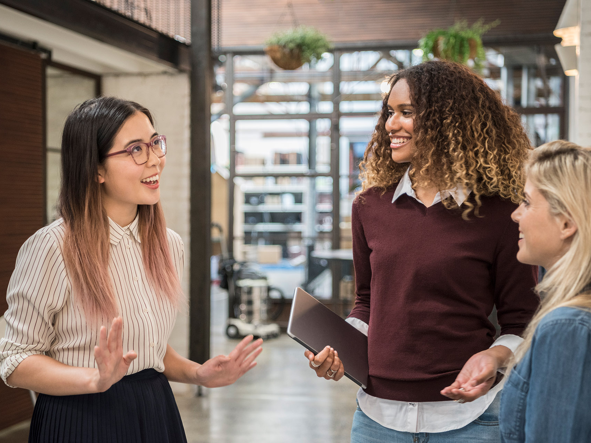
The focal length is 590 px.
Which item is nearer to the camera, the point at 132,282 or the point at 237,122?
the point at 132,282

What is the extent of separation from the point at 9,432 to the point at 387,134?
3750mm

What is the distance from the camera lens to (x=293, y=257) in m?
8.45

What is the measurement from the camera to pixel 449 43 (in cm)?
610

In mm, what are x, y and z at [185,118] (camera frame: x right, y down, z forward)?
(-958, -899, 5160)

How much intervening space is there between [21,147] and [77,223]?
325cm

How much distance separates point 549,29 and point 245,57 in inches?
157

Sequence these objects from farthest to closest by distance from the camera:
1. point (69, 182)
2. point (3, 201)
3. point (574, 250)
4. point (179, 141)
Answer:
point (179, 141) > point (3, 201) > point (69, 182) > point (574, 250)

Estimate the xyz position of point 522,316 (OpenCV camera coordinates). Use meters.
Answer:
(0.55, 0.23, 1.42)

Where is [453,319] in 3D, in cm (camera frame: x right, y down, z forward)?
(38, 24, 142)

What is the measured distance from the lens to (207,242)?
5.17 meters

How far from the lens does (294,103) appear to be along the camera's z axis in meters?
8.25

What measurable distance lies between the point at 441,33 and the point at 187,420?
4543 millimetres

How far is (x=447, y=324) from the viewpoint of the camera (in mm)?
1413

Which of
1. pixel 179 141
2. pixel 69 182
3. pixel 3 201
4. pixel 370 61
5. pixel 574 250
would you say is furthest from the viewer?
pixel 370 61

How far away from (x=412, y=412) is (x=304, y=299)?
38 cm

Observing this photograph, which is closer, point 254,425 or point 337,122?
point 254,425

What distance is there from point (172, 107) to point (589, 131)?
3528 mm

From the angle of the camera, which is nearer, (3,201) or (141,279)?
(141,279)

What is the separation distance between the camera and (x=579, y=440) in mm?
928

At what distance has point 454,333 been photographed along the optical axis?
1402 mm

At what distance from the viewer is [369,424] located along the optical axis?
1.48 metres

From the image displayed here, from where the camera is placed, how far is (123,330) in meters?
1.46
